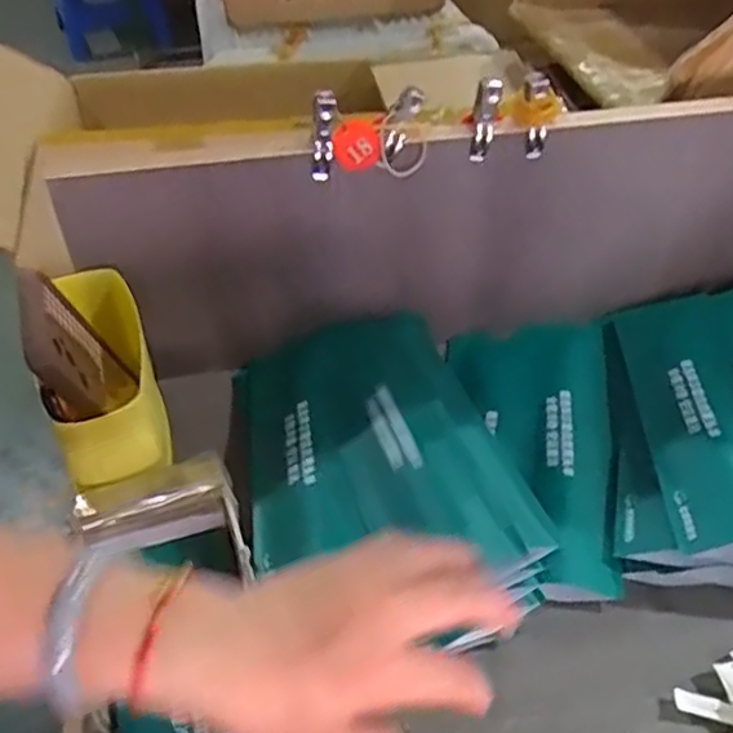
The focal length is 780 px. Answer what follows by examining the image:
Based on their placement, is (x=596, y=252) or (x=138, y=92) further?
(x=138, y=92)

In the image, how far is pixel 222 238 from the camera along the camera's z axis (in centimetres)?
59.2

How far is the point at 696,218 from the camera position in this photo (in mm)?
649

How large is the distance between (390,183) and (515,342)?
20.2 centimetres

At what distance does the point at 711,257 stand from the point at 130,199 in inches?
19.55

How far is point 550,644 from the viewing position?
0.49 m

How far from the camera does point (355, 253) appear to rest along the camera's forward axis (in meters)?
0.62

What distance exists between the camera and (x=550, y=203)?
615mm

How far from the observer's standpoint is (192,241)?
1.936ft

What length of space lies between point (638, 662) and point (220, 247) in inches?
16.15

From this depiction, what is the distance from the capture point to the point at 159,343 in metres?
0.67

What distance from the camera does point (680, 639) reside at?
499 mm

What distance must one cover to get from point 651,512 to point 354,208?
0.30 metres

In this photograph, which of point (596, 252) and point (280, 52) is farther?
point (280, 52)

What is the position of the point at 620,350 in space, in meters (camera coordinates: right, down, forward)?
(0.215, -0.014, 0.663)

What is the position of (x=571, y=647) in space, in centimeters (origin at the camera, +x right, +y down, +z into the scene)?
(13.0, 17.8, 49.5)

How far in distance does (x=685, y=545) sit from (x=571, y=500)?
0.285 feet

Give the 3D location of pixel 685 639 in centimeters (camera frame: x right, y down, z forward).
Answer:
(20.4, 17.4, 49.8)

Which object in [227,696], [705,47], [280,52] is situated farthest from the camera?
[280,52]

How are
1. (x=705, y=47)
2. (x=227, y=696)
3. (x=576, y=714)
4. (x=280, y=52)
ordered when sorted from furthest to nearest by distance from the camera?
1. (x=280, y=52)
2. (x=705, y=47)
3. (x=576, y=714)
4. (x=227, y=696)

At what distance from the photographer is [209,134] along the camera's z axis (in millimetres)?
738

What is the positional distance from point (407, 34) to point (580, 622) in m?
0.89
